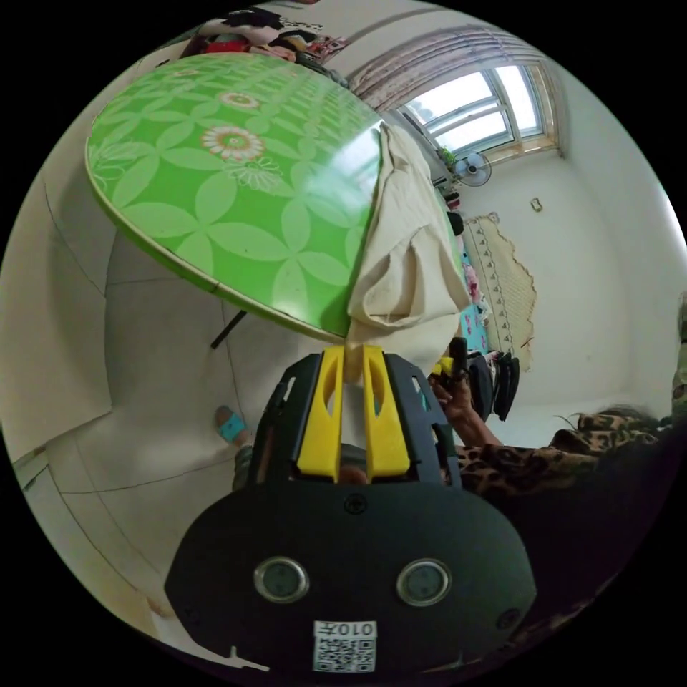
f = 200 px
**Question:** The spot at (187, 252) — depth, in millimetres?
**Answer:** It's about 136 millimetres away.

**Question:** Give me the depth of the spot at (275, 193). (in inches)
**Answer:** Approximately 7.9 inches.

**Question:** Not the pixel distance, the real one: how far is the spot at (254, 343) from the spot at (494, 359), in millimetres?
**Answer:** It's about 1864 millimetres.

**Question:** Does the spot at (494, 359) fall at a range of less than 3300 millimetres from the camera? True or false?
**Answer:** True

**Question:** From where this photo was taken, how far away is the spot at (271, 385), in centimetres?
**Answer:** The depth is 126.8 centimetres.

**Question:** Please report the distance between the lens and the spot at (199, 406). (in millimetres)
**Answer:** Approximately 952 millimetres.

